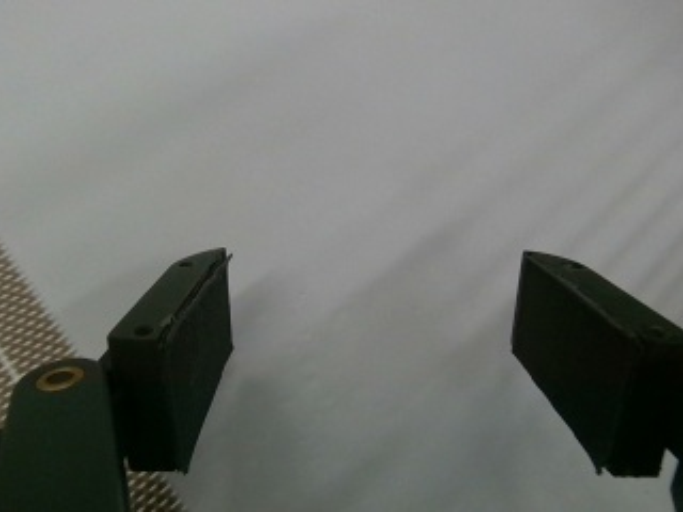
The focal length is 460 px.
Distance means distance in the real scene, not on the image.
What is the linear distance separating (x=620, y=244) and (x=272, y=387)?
0.108 metres

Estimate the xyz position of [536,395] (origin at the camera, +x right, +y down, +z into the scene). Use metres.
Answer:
(0.050, 0.036, 0.118)

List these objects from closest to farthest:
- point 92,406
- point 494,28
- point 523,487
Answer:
1. point 92,406
2. point 523,487
3. point 494,28

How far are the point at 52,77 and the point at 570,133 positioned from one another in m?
0.158

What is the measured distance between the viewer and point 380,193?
0.432 ft

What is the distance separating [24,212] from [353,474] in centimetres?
10.4

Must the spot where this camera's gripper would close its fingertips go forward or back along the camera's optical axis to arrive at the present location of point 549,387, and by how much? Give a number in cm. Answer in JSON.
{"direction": "back", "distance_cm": 2.6}

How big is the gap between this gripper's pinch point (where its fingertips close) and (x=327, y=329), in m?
0.016

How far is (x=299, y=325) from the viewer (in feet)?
0.381

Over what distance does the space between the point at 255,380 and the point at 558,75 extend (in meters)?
0.138

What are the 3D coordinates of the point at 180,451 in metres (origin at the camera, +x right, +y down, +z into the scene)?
(-0.024, 0.030, 0.069)

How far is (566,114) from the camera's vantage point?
151 mm

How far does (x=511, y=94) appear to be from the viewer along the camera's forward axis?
0.495 ft

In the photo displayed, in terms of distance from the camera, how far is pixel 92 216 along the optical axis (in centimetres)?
11.8

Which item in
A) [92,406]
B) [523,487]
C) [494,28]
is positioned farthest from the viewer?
[494,28]

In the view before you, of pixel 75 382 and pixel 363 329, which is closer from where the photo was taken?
pixel 75 382

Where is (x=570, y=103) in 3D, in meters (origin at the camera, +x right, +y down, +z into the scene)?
(0.075, -0.050, 0.153)

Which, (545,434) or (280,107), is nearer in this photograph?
(545,434)

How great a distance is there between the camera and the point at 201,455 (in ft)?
0.338

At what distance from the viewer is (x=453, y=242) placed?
13.0 cm

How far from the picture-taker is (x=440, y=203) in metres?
0.134

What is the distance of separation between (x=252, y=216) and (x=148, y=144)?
0.120 ft

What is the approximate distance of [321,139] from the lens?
13.5 centimetres

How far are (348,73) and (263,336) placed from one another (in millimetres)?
86

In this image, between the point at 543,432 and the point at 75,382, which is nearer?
the point at 75,382

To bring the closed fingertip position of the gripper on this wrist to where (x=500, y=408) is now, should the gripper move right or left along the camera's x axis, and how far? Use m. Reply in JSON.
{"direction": "right", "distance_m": 0.032}

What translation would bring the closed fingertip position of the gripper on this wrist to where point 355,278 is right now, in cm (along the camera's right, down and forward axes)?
(-0.4, -0.2, 0.9)
